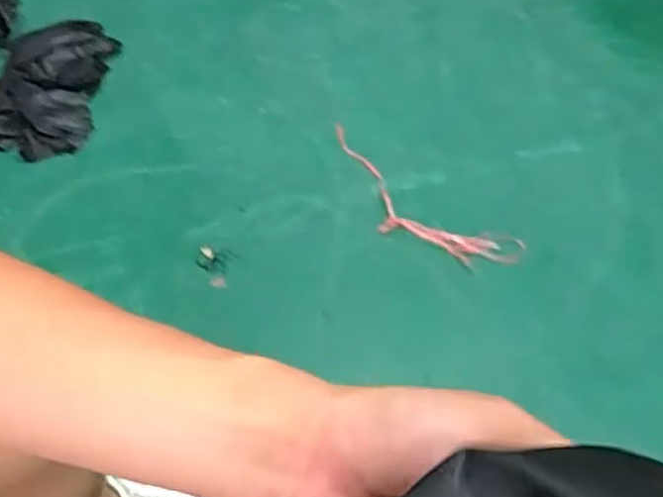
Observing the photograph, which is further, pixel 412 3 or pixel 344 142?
pixel 412 3

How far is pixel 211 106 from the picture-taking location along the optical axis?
4.157 ft

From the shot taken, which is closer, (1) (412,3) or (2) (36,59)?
(2) (36,59)

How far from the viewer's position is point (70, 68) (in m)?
1.25

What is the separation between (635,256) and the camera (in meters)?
1.23

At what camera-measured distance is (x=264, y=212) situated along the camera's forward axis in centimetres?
116.8

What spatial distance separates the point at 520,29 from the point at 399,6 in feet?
0.79

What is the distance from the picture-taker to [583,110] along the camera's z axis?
138.5 cm

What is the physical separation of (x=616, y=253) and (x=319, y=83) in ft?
1.86

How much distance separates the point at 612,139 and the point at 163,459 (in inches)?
48.66

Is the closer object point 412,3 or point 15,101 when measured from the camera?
point 15,101

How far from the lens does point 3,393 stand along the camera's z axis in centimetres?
28.7

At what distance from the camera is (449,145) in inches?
50.83

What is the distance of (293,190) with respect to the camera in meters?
1.19

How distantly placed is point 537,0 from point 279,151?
681mm

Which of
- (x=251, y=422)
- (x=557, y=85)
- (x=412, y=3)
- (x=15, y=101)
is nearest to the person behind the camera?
(x=251, y=422)

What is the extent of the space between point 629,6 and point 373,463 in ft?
5.13

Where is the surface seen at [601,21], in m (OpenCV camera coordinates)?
(0.510, -0.447, 1.534)

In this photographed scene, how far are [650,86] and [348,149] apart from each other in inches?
23.29

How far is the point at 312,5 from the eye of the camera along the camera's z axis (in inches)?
60.06

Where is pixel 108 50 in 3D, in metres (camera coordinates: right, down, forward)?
(-0.425, -0.376, 1.319)

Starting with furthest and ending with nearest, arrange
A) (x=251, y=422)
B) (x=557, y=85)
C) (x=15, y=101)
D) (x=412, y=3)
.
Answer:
1. (x=412, y=3)
2. (x=557, y=85)
3. (x=15, y=101)
4. (x=251, y=422)

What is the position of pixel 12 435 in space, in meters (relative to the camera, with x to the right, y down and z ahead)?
(-0.137, 0.080, 0.294)
